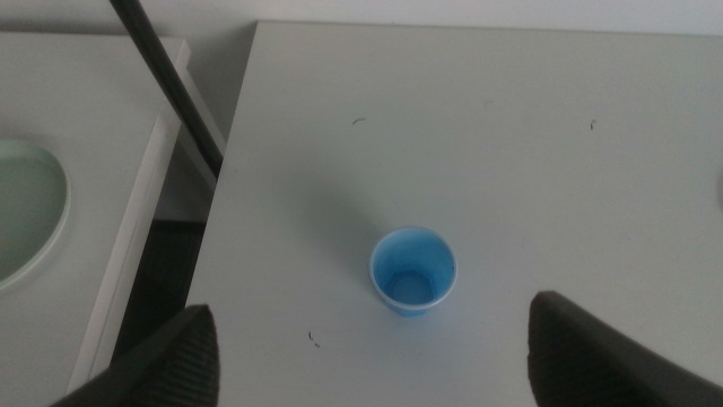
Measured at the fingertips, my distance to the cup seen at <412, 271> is 0.369 meters.
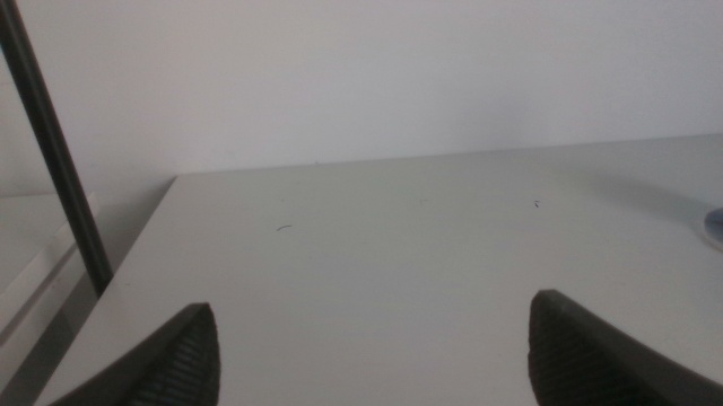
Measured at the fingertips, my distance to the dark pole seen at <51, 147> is 0.387 meters.
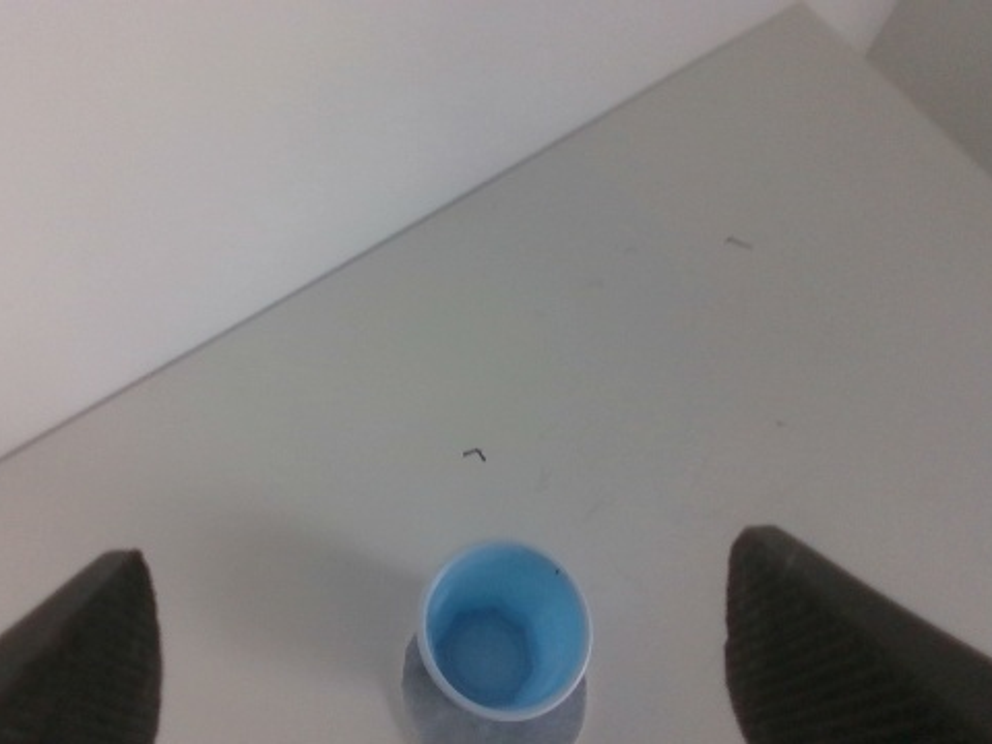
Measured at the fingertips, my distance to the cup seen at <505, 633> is 0.356 meters.
